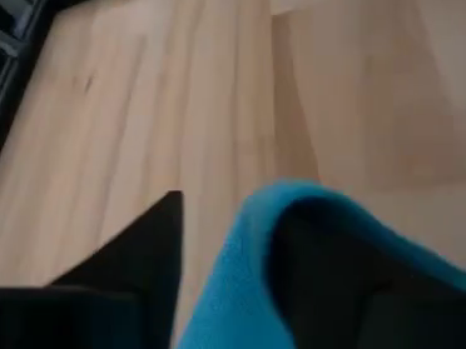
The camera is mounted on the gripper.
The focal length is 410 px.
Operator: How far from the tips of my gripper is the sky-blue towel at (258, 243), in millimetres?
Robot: 10 millimetres.
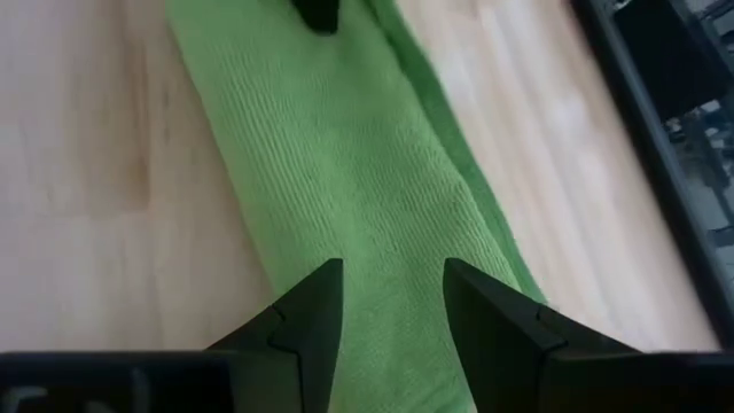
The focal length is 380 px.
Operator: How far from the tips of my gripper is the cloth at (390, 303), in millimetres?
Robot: 31 millimetres.
